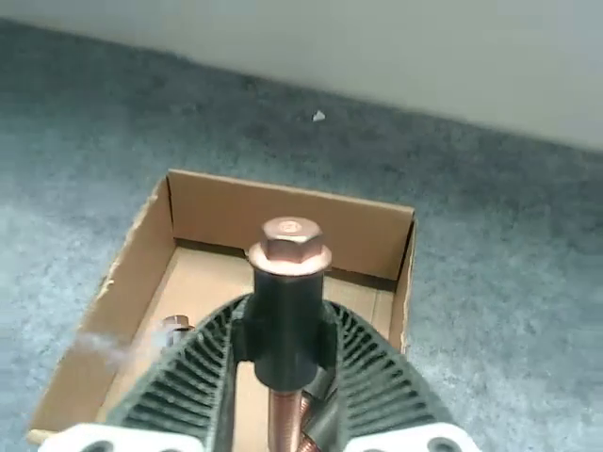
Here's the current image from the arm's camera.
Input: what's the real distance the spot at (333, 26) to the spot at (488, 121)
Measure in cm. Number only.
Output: 14.9
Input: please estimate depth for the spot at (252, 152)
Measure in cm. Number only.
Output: 34.2
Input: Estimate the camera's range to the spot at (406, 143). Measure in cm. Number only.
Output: 34.4
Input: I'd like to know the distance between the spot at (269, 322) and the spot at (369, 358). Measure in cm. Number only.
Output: 2.7
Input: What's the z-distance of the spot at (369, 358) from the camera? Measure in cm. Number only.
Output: 9.5
